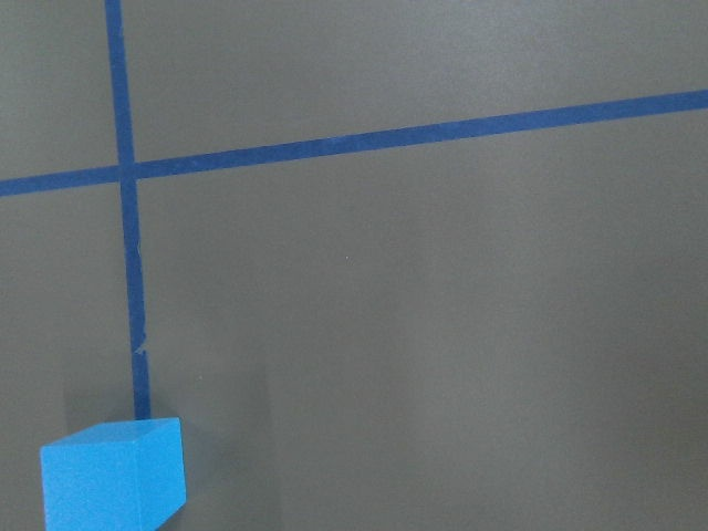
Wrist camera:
### How far does the point at (643, 92) lie from the point of view of this shot?
10.8 inches

### Tell me the distance between the camera and the point at (248, 251).
11.6 inches

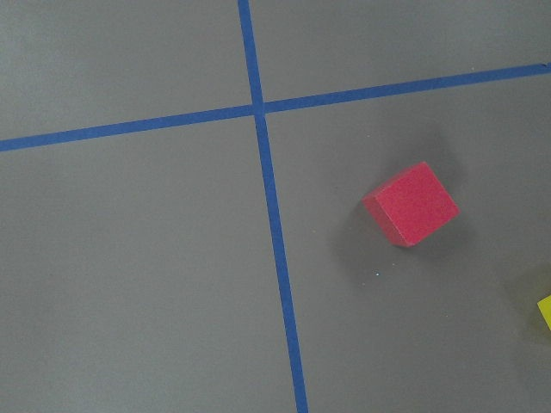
### How far does the point at (177, 240) lie from the point of view of this shot?
14.1 inches

### Tell me the distance between the camera and the point at (312, 353).
14.1 inches

